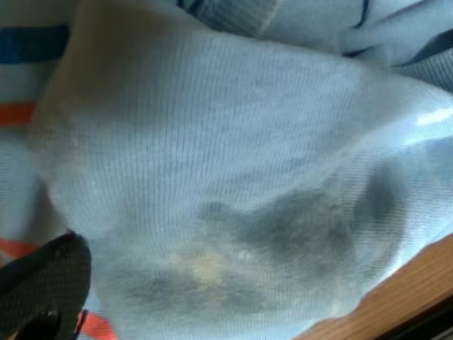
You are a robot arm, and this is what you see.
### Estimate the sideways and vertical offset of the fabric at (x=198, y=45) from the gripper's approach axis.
Left: 1.8 cm, up: 4.5 cm

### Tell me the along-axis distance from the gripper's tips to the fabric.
Approx. 1.3 cm

